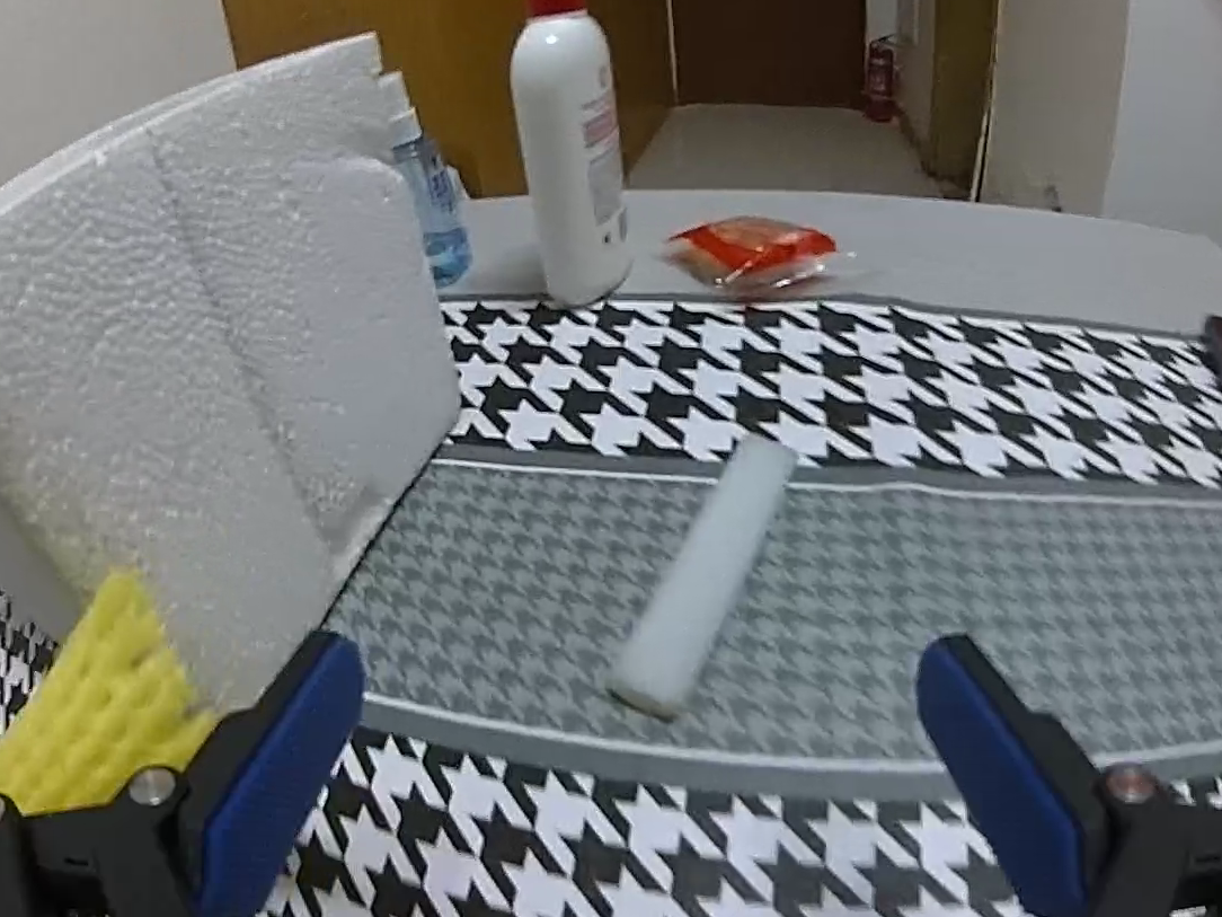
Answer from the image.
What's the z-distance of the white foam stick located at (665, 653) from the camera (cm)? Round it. around 18 cm
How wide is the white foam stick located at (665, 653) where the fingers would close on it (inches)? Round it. around 1 in
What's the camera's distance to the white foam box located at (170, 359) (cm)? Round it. around 14 cm
